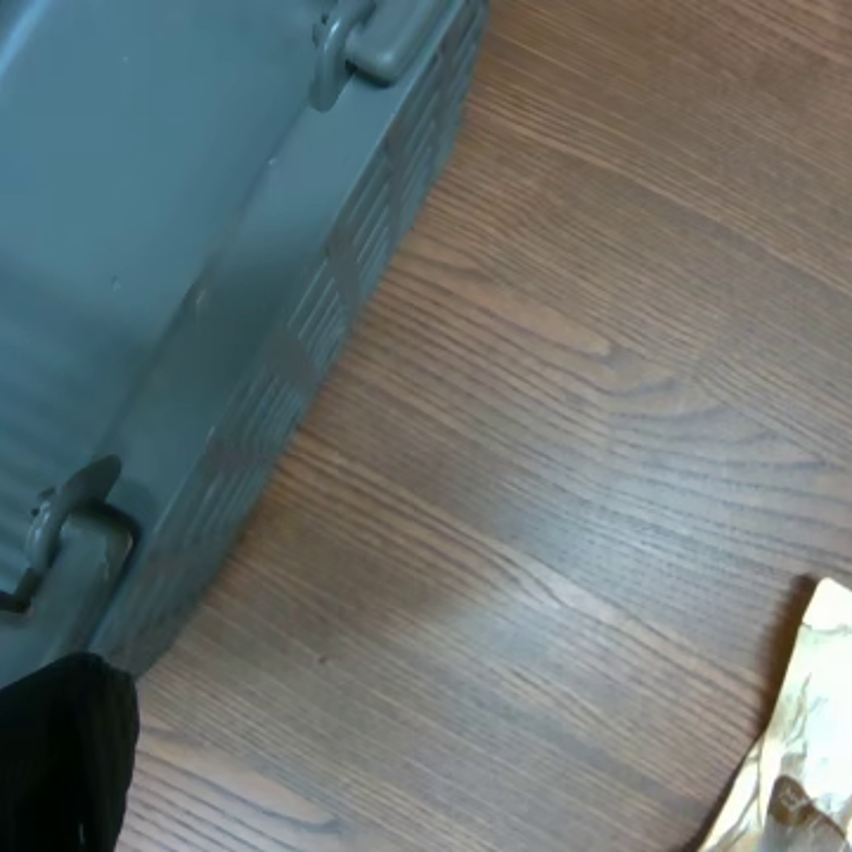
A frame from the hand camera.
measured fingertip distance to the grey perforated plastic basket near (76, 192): 39.7 cm.
